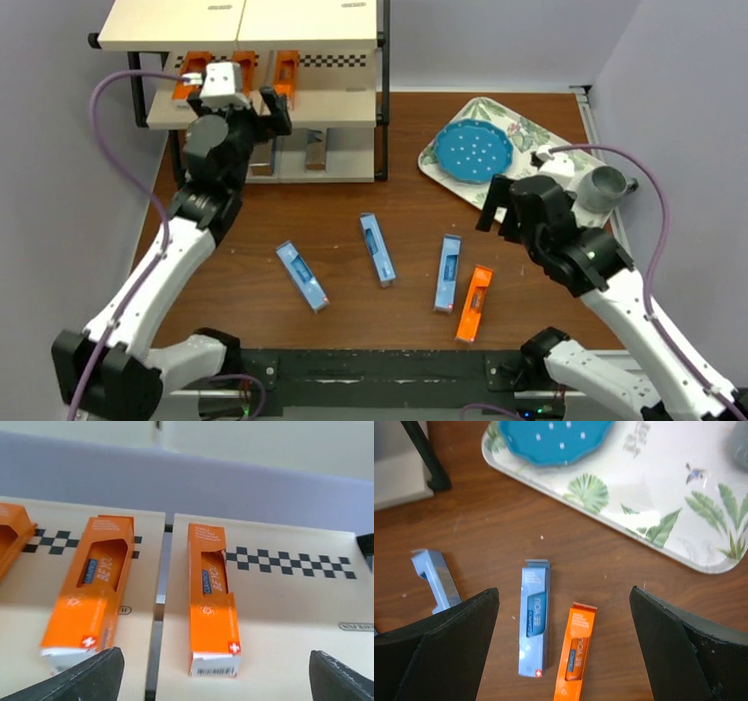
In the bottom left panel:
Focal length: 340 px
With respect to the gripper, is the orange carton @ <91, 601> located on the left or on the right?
Looks like left.
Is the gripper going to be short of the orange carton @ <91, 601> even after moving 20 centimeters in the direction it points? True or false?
False
